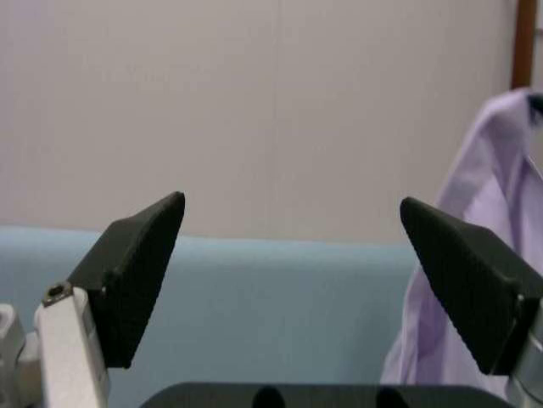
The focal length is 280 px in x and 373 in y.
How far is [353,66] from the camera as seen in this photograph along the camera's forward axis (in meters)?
0.76

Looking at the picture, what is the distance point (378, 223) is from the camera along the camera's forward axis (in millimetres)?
778

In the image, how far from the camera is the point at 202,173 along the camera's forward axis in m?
0.69

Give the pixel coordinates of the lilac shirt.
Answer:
(491, 144)

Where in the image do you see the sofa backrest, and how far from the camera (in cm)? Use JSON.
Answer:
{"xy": [280, 306], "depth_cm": 65.2}

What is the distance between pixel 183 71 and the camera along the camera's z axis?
68.7cm

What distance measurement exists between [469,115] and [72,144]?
1.07 m

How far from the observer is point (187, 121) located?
27.09 inches

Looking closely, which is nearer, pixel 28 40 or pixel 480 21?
pixel 28 40

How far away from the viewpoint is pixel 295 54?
28.85 inches

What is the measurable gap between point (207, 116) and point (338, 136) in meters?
0.35

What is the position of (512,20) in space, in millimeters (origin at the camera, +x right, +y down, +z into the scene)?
(742, -421, 841)

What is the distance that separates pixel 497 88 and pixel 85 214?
3.858ft

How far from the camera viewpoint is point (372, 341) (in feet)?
2.27

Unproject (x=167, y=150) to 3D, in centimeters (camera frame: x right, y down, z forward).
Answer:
(-25.1, -10.1, 68.1)

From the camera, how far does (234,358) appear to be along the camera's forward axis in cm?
63.8

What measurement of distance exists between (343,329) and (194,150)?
497 millimetres
